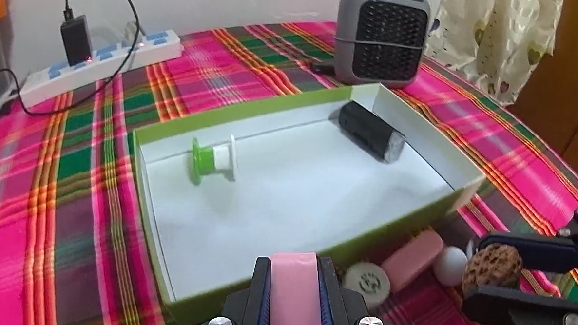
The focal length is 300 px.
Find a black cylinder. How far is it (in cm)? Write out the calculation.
Position in the image: (372, 133)
Edges: (339, 109), (400, 155)
Apparent size = √((400 − 339)² + (155 − 109)²) = 76 px
Actual size ≈ 6.8 cm
Distance = focal length × actual size / apparent size = 300 × 6.8 / 76 = 26.8 cm
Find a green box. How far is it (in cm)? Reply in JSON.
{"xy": [294, 98], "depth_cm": 25.1}
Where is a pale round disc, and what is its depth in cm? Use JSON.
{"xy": [368, 281], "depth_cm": 15.7}
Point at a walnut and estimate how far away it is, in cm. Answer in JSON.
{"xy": [492, 266], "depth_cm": 10.1}
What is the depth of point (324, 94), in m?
0.263
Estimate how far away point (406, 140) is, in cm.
27.5
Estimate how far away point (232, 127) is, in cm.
24.3
